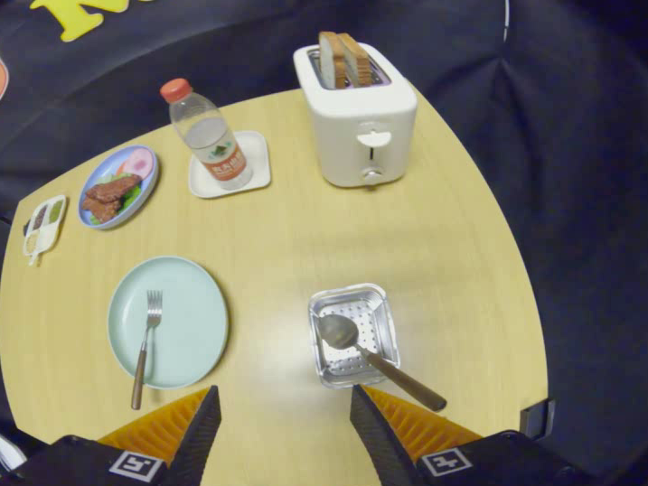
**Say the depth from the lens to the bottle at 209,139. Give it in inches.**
Roughly 12.2 inches.

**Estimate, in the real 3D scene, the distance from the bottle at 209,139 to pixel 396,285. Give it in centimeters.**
roughly 30.5 centimeters

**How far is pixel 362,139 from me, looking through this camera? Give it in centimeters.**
Looks like 29.2 centimeters.

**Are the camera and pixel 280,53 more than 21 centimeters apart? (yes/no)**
Yes

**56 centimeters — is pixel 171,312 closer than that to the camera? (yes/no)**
Yes

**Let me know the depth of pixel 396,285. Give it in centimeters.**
About 34.6 centimeters.

